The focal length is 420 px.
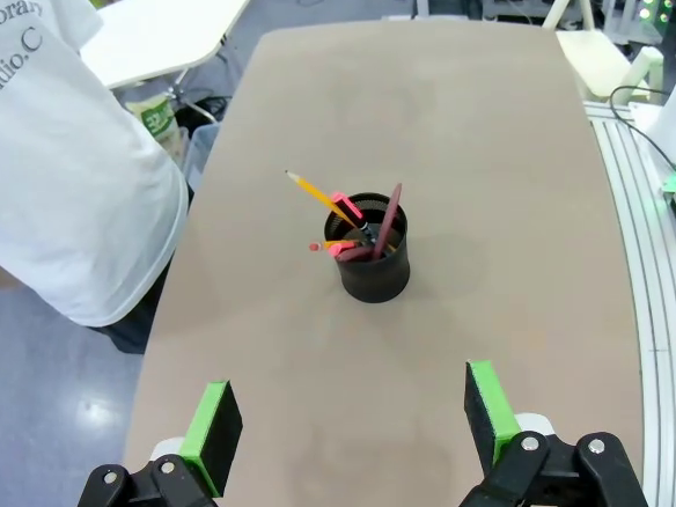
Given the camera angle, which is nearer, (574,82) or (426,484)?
(426,484)

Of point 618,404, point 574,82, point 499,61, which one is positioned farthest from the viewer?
point 499,61

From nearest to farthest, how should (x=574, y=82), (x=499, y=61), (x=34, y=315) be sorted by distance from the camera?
(x=574, y=82) → (x=499, y=61) → (x=34, y=315)

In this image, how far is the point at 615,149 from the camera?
67.0 centimetres

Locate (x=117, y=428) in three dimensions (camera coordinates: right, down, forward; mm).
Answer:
(-879, 686, 1408)

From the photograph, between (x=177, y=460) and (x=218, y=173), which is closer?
(x=177, y=460)

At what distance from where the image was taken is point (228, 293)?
20.45 inches

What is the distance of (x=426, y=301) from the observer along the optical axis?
46.8 centimetres

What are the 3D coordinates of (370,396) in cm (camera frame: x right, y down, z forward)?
(3.5, 15.2, 42.8)

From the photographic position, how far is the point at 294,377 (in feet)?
1.49

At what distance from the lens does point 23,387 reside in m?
1.57

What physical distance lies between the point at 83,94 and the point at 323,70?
1.337 feet

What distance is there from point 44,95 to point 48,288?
28.1 cm

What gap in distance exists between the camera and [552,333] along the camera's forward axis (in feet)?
1.38

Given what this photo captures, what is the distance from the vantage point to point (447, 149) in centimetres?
56.6

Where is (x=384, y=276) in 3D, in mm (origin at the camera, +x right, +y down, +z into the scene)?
(47, 23, 424)

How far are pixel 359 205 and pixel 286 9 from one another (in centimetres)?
273.0

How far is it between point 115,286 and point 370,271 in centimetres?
41.4

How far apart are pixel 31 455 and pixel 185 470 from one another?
2.08 metres

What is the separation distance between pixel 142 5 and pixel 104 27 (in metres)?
0.15

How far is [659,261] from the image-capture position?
55.8 centimetres

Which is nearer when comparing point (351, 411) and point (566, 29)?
point (351, 411)

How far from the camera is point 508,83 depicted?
613mm
